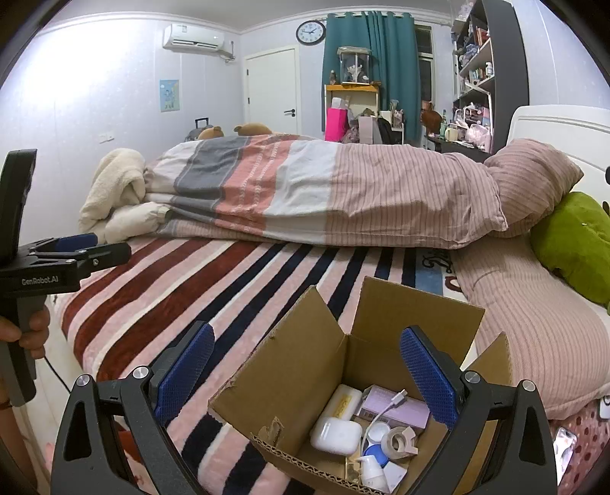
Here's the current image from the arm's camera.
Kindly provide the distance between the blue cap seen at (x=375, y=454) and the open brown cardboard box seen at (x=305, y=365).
13.8 cm.
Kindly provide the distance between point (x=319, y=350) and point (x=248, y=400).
8.7 cm.
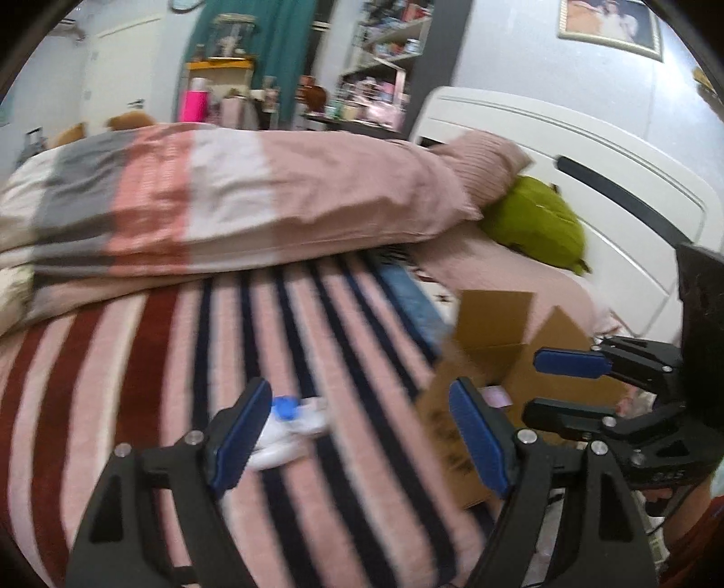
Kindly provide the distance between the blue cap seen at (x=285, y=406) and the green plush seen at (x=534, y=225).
67.5 cm.
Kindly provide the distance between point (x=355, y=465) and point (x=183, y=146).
63.9 cm.
